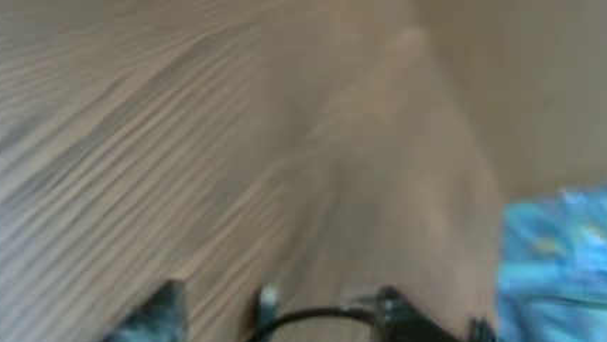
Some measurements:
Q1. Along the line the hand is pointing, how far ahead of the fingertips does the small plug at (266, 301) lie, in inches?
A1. 7.2 in.

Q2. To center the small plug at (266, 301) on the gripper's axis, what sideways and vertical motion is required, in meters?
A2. Left: 0.014 m, then down: 0.183 m.

